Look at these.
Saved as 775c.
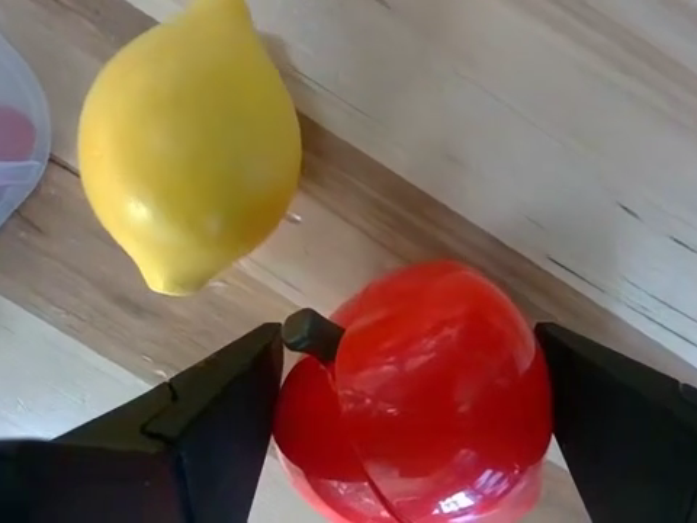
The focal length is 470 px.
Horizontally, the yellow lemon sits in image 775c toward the left.
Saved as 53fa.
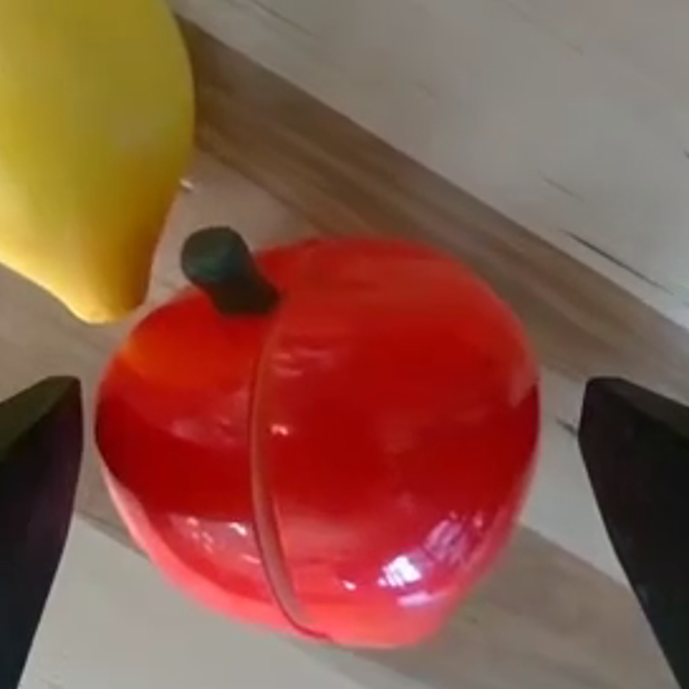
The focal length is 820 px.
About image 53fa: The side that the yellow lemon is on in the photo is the left.
